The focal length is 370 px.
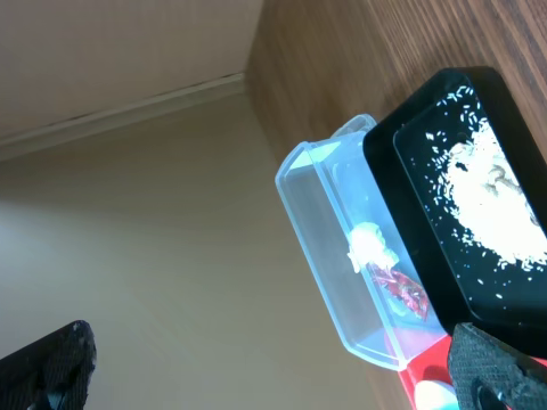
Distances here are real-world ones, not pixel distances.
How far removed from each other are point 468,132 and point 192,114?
2.181 ft

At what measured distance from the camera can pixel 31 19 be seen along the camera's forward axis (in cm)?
51.1

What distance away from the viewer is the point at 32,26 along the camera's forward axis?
52.3 cm

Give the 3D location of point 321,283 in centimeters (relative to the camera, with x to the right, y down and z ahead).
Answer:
(8.0, 12.9, 61.2)

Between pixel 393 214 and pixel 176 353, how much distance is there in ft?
1.820

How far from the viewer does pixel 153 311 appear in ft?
2.547

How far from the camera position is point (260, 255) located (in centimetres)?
84.3

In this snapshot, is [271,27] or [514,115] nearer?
[514,115]

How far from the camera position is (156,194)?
82.7cm

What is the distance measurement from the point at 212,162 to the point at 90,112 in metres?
0.288

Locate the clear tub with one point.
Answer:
(320,229)

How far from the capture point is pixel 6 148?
0.773m

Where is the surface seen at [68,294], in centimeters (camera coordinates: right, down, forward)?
(-42.0, 18.4, 75.2)

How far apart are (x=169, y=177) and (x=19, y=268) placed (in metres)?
0.353

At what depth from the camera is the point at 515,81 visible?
307mm

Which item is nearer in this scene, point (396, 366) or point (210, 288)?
point (396, 366)

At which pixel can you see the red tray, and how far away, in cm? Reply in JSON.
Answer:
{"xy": [429, 370], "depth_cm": 57.9}

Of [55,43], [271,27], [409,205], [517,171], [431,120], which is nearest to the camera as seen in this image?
[517,171]

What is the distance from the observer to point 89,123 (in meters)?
0.817
